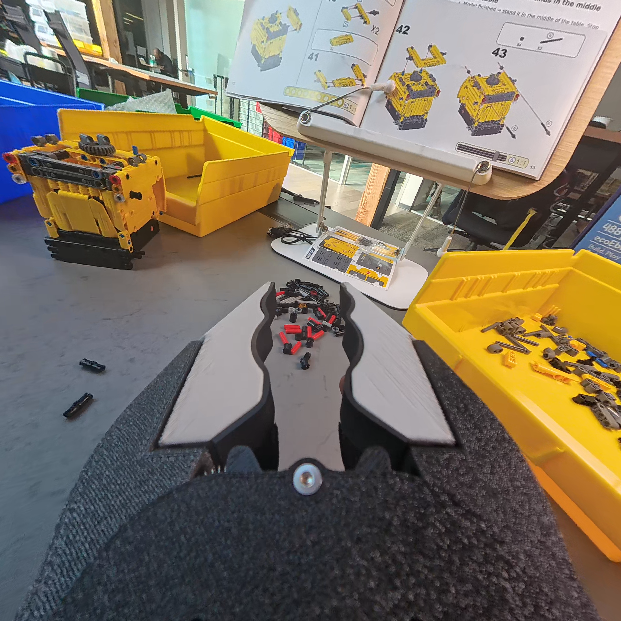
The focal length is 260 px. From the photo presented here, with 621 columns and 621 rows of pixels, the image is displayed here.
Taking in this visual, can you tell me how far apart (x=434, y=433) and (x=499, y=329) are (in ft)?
1.097

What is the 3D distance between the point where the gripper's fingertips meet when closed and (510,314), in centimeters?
33.2

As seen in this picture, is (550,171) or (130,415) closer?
(130,415)

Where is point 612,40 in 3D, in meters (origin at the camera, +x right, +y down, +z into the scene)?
(0.271, -0.242, 0.234)

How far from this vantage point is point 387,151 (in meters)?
0.275

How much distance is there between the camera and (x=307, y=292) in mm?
310

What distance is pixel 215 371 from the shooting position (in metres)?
0.081

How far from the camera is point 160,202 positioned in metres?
0.328

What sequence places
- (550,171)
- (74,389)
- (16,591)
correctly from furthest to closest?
(550,171), (74,389), (16,591)

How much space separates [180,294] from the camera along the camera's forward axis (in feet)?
0.885

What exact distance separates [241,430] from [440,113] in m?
0.340

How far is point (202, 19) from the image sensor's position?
4353 millimetres

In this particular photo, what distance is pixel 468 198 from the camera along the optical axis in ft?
6.942

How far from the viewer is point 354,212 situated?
2.954m

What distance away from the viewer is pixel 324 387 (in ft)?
0.709

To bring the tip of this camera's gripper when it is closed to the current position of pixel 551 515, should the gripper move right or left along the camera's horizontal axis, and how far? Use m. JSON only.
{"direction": "right", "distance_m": 0.047}

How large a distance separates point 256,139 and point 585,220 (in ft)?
6.423

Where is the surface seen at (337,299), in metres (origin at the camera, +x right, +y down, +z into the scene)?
(0.033, -0.014, 0.324)

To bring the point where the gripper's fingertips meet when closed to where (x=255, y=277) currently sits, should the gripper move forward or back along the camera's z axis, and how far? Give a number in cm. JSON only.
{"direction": "forward", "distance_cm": 16.9}

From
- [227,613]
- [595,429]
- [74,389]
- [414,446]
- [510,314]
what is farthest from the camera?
[510,314]

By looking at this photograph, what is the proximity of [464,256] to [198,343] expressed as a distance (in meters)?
0.237

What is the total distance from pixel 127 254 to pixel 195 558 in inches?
12.06

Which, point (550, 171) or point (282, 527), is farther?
point (550, 171)

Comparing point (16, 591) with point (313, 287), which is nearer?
point (16, 591)

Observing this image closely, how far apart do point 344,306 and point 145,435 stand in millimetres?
93

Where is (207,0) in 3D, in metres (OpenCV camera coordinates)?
(-1.656, -4.982, 4.187)

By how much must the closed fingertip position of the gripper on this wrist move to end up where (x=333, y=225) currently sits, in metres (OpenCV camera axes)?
(0.047, -0.157, 0.374)
